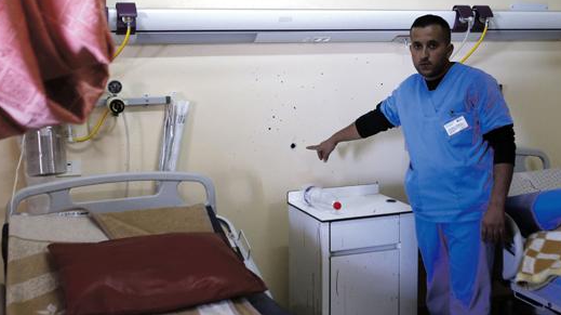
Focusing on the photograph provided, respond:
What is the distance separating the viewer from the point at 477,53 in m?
2.90

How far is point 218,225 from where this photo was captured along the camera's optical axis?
2104 mm

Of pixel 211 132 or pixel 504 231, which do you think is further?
pixel 211 132

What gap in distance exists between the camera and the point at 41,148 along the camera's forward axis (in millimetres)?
2225

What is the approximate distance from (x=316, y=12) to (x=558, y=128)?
162 cm

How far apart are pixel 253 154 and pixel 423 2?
1.13 meters

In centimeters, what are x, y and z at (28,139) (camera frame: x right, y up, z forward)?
(-99, 7, 220)

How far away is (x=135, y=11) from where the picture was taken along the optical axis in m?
2.18

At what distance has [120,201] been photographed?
2.19 metres

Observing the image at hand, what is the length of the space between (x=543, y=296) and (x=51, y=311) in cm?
163

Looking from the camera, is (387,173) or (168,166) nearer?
(168,166)

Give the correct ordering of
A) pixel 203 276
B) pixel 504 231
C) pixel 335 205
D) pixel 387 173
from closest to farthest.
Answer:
pixel 203 276
pixel 504 231
pixel 335 205
pixel 387 173

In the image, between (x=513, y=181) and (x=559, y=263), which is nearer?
(x=559, y=263)

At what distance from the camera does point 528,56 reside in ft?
9.84

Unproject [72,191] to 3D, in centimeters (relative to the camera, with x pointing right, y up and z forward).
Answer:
(-89, -14, 240)

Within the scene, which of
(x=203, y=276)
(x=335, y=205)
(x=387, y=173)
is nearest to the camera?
(x=203, y=276)

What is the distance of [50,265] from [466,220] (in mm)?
1481

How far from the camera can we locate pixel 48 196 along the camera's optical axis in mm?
2203

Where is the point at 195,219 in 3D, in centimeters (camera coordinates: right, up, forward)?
(-32, -23, 209)

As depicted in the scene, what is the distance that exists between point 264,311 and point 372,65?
1.48m

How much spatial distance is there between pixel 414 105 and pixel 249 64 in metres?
0.79

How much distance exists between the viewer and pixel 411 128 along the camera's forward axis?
2.23m

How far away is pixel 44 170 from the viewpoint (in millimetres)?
2233
